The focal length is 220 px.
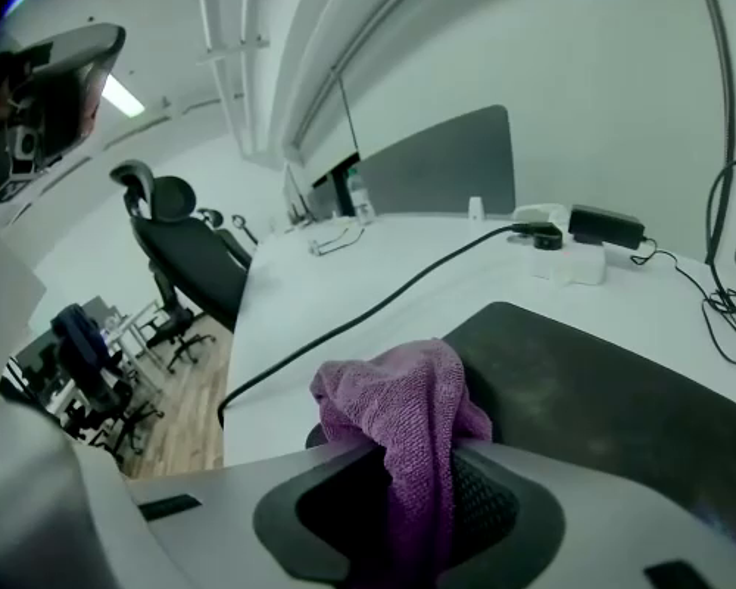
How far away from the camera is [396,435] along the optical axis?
0.08 m

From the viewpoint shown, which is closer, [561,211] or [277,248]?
[561,211]

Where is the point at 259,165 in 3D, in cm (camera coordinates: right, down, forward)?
(-165.1, -191.8, 309.2)

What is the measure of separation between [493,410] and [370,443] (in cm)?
7.5

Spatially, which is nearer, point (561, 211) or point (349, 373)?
point (349, 373)

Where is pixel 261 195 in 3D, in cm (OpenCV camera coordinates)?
(-160.5, -147.7, 317.8)

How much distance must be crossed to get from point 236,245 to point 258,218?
1.94 metres

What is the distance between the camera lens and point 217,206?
2.99m

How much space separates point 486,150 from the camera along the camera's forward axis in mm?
407

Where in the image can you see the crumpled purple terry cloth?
(396, 396)

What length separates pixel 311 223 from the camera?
1865 millimetres

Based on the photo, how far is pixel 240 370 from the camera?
0.798 feet

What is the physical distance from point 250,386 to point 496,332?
225mm

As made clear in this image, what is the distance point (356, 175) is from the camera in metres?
0.80

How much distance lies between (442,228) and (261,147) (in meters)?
3.51

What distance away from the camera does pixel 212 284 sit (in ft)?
1.38

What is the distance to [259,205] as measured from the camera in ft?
10.49

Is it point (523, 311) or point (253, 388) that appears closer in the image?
point (523, 311)
